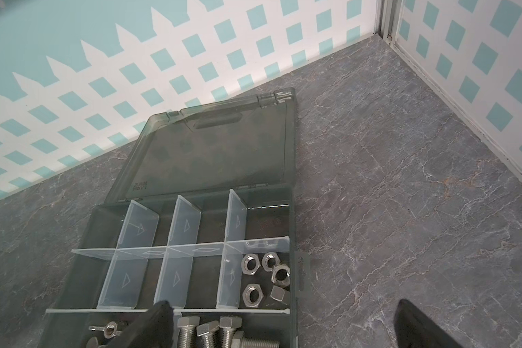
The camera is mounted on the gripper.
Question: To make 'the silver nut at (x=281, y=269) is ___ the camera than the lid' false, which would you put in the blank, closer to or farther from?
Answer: Farther from.

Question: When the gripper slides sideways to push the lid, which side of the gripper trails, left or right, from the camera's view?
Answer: Right.

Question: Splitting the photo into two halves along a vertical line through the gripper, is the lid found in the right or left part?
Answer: Left.

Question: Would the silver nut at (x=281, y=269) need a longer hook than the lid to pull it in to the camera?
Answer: No.

